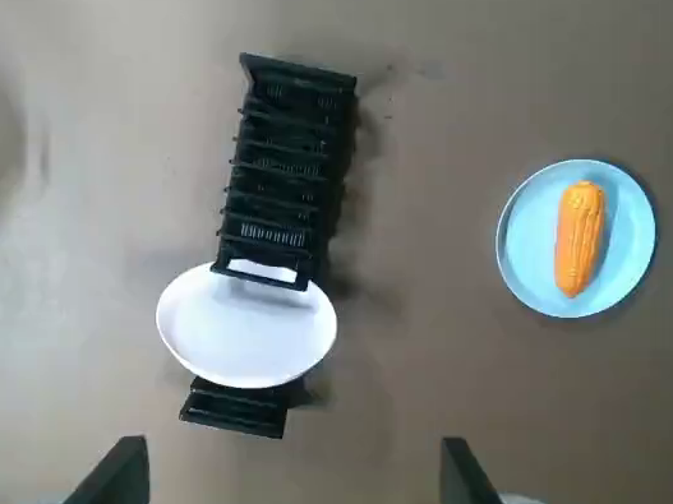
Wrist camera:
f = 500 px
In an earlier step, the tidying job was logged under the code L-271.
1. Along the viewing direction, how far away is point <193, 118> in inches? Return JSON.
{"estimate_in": 22.7}
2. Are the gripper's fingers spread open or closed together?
Spread open
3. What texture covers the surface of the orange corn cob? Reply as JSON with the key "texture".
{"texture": "rows of bumpy kernels"}
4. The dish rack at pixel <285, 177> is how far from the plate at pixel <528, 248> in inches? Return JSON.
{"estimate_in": 11.8}
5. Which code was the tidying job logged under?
The tidying job was logged under the code L-271.
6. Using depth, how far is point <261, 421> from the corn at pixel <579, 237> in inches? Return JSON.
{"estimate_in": 16.2}
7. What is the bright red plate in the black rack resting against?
The plate in the black rack is white, not bright red, and it rests against the rack's slats.
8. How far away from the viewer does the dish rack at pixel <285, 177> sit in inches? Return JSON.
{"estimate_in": 21.6}
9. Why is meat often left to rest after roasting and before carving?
Resting helps the meat hold on to its juices when it is cut.
